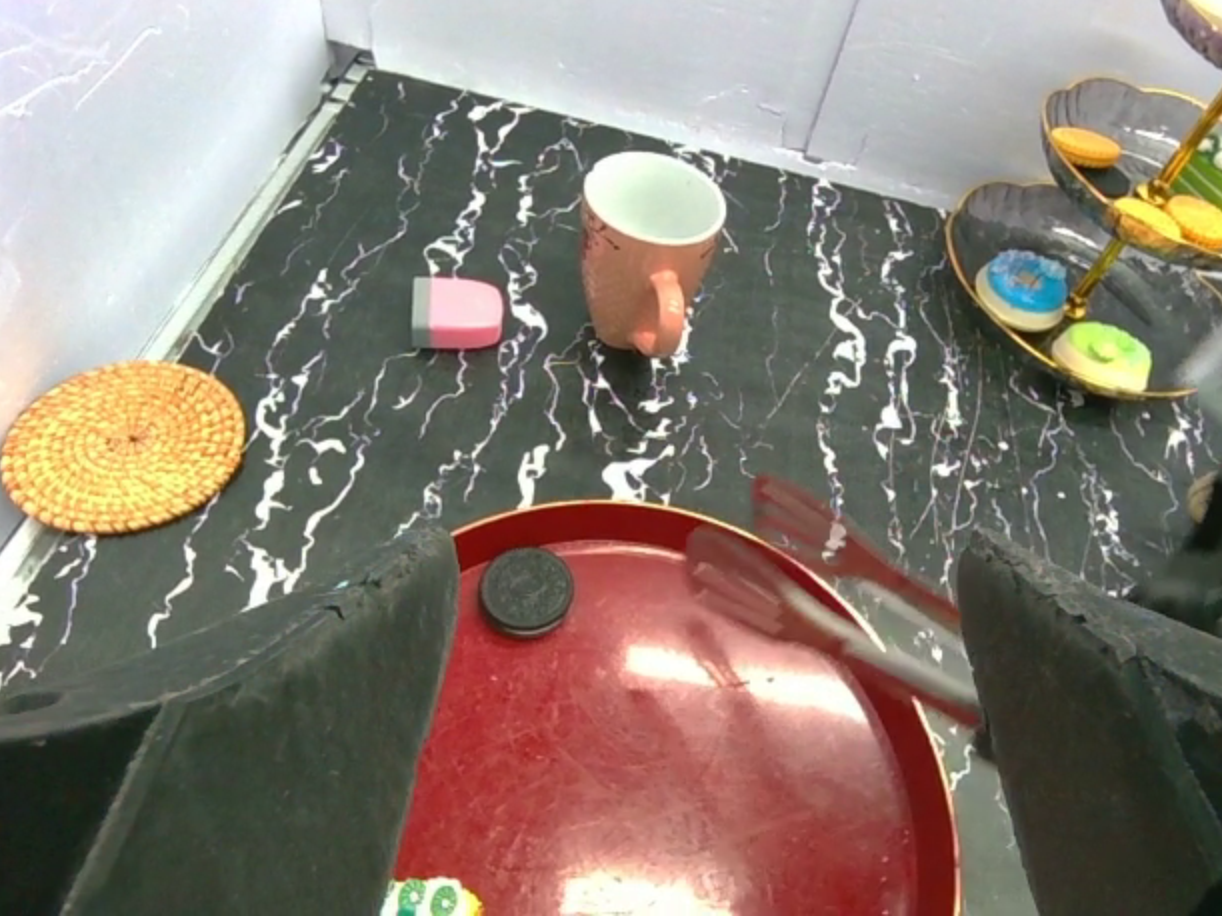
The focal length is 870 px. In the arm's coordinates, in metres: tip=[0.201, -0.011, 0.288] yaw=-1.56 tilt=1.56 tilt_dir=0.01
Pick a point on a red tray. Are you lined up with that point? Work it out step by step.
Red tray: at (673, 775)
Going straight down, the gripper lands at: (558, 891)
Gap right in the picture ≈ 0.047 m
Gap up in the picture ≈ 0.052 m
Picture right, in the arm's axes = (cos(yaw), sin(yaw)) = (cos(-1.56), sin(-1.56)) = (0.011, -1.000)
Picture up, in the arm's axes = (-sin(yaw), cos(yaw)) = (1.000, 0.011)
Move = gap right × picture right + gap up × picture up = 0.047 × (0.011, -1.000) + 0.052 × (1.000, 0.011) = (0.053, -0.046) m
Goal = tip + move = (0.201, -0.011) + (0.053, -0.046) = (0.254, -0.057) m
Distance to move = √(0.053² + (-0.046)²) = 0.070 m
Lined up (within 0.02 m)? 0.070 ≥ 0.02, so no
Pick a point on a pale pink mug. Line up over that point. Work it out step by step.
Pale pink mug: at (655, 207)
Going straight down, the gripper lands at: (558, 891)
Gap right in the picture ≈ 0.007 m
Gap up in the picture ≈ 0.345 m
Picture right, in the arm's axes = (cos(yaw), sin(yaw)) = (cos(-1.56), sin(-1.56)) = (0.011, -1.000)
Picture up, in the arm's axes = (-sin(yaw), cos(yaw)) = (1.000, 0.011)
Move = gap right × picture right + gap up × picture up = 0.007 × (0.011, -1.000) + 0.345 × (1.000, 0.011) = (0.345, -0.003) m
Goal = tip + move = (0.201, -0.011) + (0.345, -0.003) = (0.546, -0.014) m
Distance to move = √(0.345² + (-0.003)²) = 0.345 m
Lined up before the move (within 0.02 m)? 0.345 ≥ 0.02, so no
